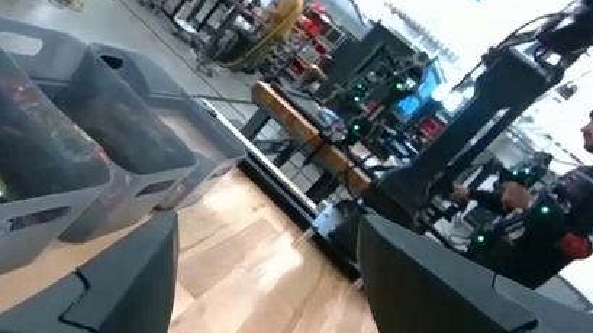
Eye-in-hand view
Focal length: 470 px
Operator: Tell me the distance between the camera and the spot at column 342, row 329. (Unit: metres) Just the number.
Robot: 0.597
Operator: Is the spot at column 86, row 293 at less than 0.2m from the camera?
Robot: Yep
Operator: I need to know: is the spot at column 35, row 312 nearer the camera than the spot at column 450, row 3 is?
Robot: Yep
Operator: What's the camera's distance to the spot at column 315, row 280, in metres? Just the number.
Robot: 0.661
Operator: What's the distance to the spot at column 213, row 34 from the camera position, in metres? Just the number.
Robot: 4.105
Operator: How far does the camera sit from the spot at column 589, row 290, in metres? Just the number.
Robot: 3.386
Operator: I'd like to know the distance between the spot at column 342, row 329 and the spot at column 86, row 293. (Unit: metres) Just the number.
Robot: 0.571
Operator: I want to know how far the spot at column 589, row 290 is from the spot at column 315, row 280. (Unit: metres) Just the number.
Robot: 3.389
